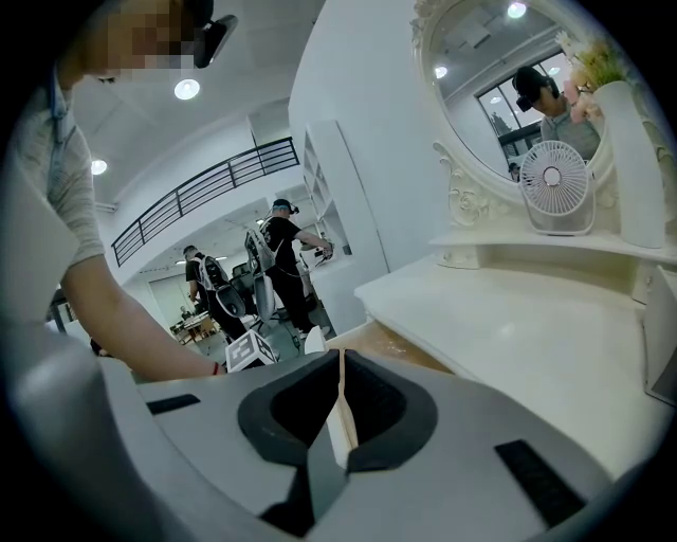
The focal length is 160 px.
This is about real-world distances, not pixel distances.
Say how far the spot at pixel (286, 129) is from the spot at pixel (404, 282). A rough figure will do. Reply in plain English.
From the spot at pixel (286, 129) to the spot at pixel (404, 282) it is 466 cm.
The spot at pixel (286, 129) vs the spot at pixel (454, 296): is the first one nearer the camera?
No.
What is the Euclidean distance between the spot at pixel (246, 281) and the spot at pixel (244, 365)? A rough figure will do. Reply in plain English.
Between the spot at pixel (246, 281) and the spot at pixel (244, 365), the distance is 242 cm.
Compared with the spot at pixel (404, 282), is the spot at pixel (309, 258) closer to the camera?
No.
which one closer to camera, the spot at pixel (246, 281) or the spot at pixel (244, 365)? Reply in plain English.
For the spot at pixel (246, 281) versus the spot at pixel (244, 365), closer to the camera is the spot at pixel (244, 365).
